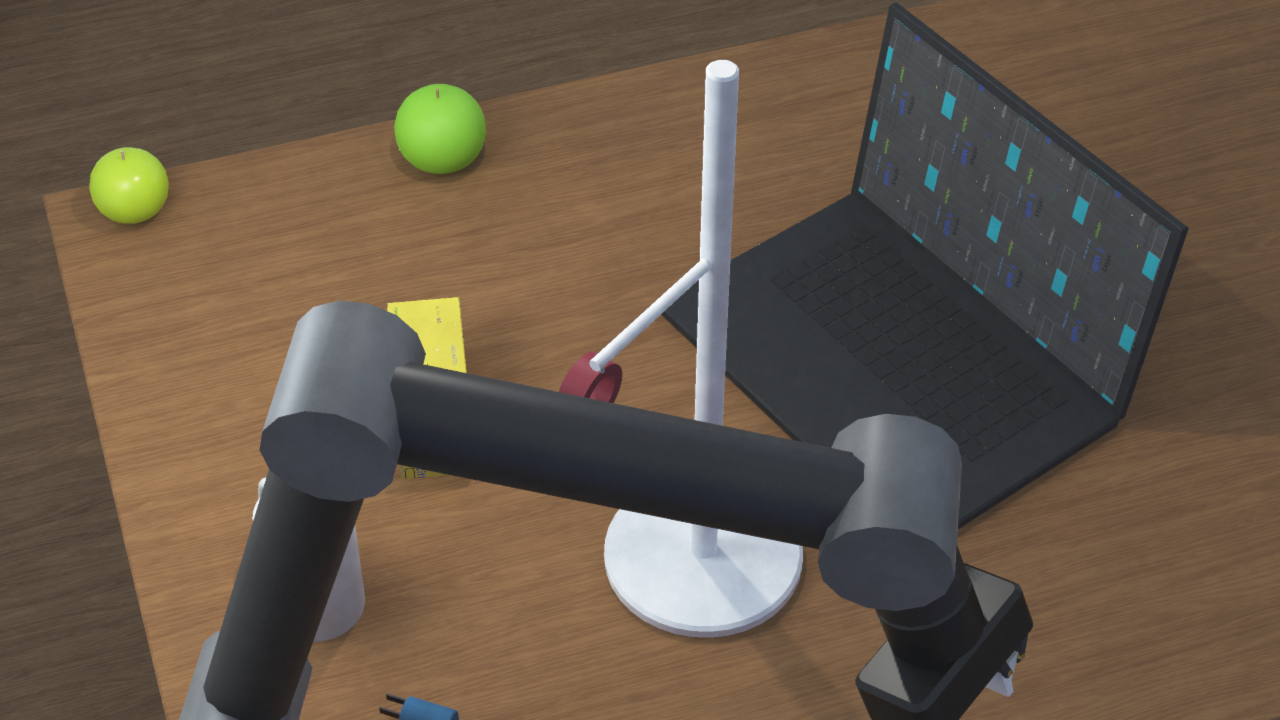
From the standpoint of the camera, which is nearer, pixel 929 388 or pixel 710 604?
pixel 710 604

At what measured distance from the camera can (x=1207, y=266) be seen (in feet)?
7.062

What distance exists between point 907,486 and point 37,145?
2367 mm

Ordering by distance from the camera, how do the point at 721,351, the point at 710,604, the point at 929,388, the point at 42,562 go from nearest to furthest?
the point at 721,351 → the point at 710,604 → the point at 929,388 → the point at 42,562

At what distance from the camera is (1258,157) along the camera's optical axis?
2.249 metres

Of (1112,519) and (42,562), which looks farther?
(42,562)

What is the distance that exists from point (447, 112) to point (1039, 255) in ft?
1.810

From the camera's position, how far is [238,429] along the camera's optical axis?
6.624 feet

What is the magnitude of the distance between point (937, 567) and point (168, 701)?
0.701 m

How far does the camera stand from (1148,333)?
1.948m

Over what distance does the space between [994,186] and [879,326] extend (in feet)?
0.520

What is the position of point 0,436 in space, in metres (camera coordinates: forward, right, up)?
(3.126, -0.834, -0.100)

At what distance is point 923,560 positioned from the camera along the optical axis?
1.402 metres

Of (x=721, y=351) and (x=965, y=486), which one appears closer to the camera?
(x=721, y=351)

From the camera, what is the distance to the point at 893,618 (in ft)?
4.813

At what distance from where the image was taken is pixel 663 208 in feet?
7.216

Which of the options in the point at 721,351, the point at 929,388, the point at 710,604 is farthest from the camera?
the point at 929,388

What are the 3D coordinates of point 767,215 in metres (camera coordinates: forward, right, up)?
(2.194, 0.117, 0.132)

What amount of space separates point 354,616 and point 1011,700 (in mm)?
514

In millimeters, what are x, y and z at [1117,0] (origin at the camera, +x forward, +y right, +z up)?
(2402, 478, 360)

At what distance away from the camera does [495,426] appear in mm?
1391

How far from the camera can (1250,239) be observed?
85.66 inches

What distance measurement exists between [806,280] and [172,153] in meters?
1.614
